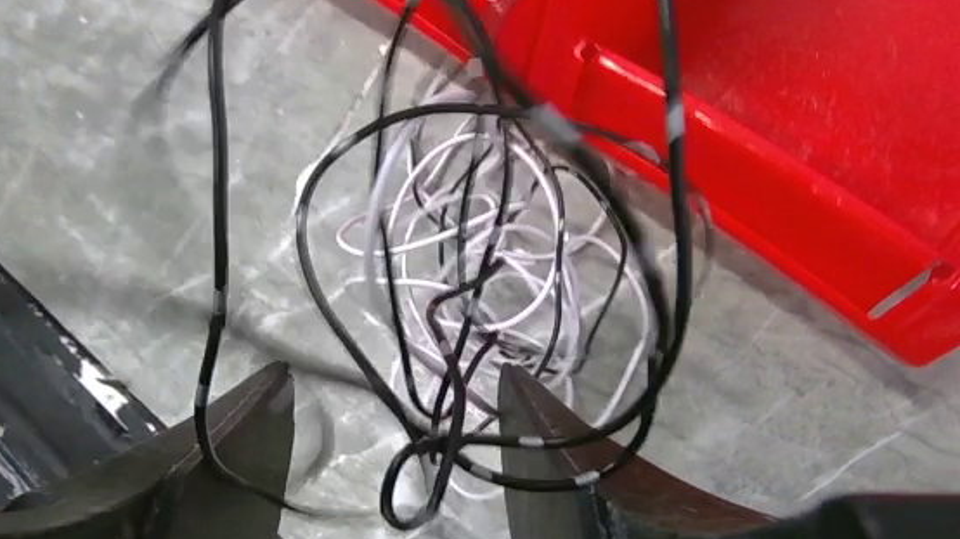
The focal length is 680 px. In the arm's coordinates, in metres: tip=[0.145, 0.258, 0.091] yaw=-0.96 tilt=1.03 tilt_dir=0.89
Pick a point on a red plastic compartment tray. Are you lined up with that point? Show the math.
Red plastic compartment tray: at (823, 47)
Where the gripper would land if lowered vertically: (506, 372)
Error right in the image ≈ 0.094 m
Error up in the image ≈ 0.093 m
Image right, in the arm's axes = (cos(yaw), sin(yaw)) = (cos(-0.96), sin(-0.96)) = (0.574, -0.819)
Image up, in the arm's axes = (-sin(yaw), cos(yaw)) = (0.819, 0.574)
Move = error right · image right + error up · image up = 0.094 · (0.574, -0.819) + 0.093 · (0.819, 0.574) = (0.130, -0.024) m
Target = tip + move = (0.145, 0.258) + (0.130, -0.024) = (0.275, 0.234) m
Distance to move = √(0.130² + (-0.024)²) = 0.132 m
Lined up (within 0.02 m)? 0.132 ≥ 0.02, so no
